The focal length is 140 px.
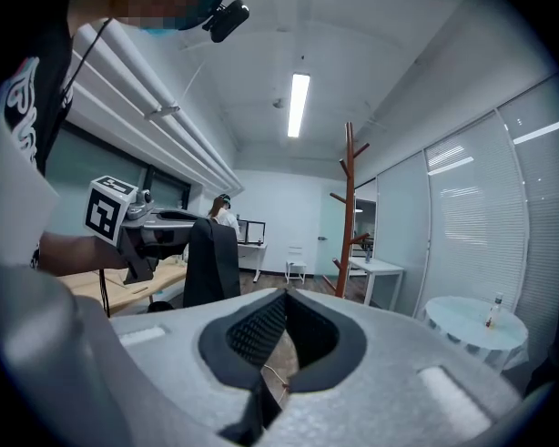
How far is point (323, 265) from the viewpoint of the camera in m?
3.20

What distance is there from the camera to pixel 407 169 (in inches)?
60.33

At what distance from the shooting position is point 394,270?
146.7 centimetres

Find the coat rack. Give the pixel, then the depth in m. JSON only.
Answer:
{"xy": [349, 212], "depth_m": 0.547}

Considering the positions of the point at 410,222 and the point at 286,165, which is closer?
the point at 410,222

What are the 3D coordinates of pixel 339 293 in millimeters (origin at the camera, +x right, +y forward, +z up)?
(255, 526, -304)

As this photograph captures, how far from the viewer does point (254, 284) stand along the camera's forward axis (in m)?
2.62

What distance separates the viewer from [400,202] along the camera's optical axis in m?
1.71

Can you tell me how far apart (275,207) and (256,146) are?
5.824 ft

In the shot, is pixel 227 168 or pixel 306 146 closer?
pixel 227 168

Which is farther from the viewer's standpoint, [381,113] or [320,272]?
[320,272]

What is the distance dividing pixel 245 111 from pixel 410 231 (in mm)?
3485

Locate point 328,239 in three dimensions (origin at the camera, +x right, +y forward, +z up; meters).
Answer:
(1.184, 3.219, -0.401)

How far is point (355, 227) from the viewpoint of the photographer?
341.0 centimetres

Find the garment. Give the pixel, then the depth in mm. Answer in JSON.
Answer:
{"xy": [213, 263], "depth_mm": 175}

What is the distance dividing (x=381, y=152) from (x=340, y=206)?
1.54 metres

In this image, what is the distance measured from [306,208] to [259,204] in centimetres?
115.7

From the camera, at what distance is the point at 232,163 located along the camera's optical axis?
10.828ft

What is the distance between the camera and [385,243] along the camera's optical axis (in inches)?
78.41
